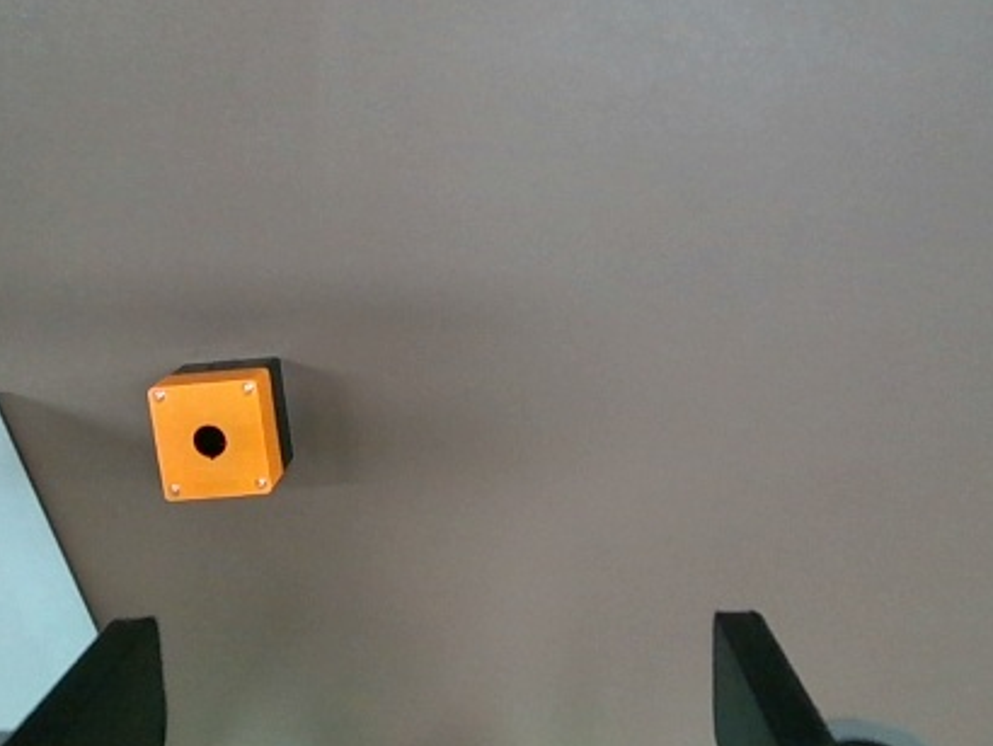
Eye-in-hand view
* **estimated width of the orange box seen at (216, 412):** 8.5 centimetres.
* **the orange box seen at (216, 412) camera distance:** 60.1 centimetres.
